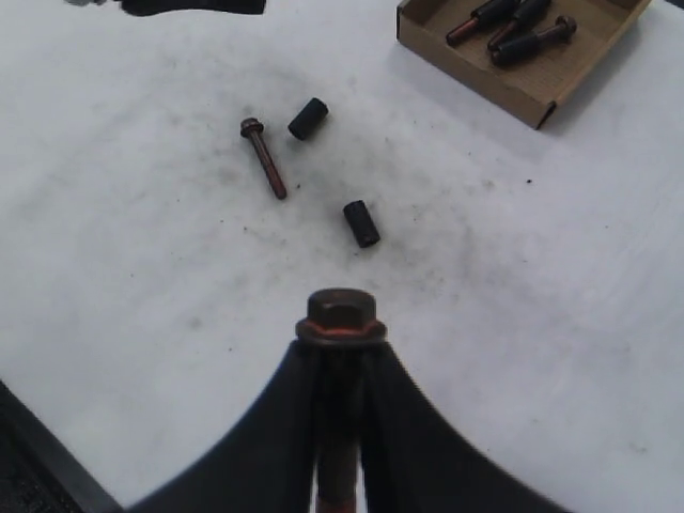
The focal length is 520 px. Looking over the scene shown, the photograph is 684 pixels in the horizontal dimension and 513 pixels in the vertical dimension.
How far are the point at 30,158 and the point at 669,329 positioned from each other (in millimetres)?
525

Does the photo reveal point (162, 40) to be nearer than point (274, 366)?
No

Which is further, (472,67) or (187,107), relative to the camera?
(187,107)

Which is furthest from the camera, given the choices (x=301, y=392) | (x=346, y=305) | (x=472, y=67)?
(x=472, y=67)

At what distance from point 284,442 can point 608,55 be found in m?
0.479

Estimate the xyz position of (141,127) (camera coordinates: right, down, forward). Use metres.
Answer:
(-0.176, -0.092, 0.459)

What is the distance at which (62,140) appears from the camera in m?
0.460

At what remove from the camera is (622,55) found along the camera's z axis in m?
0.450

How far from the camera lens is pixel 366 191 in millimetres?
424

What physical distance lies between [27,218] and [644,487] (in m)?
0.499

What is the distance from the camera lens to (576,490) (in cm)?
34.4

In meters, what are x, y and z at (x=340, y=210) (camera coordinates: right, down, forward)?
(-0.003, -0.019, 0.421)

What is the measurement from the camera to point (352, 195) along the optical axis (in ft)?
1.393

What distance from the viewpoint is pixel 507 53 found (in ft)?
1.438

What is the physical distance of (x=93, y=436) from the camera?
37.7 cm

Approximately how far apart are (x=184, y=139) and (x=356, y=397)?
385 millimetres

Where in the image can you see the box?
(524, 81)

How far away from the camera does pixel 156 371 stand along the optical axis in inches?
15.30
